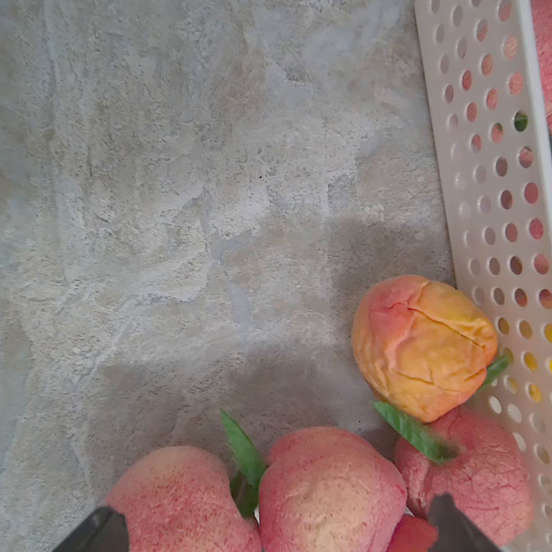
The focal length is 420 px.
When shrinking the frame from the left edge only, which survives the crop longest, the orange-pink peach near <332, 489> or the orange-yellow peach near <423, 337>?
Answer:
the orange-yellow peach
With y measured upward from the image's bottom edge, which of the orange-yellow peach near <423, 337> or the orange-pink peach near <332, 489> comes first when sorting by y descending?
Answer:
the orange-yellow peach
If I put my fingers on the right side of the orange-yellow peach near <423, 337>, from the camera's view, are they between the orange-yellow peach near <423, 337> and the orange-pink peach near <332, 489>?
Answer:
no
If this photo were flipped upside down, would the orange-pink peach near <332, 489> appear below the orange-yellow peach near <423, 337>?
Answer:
no
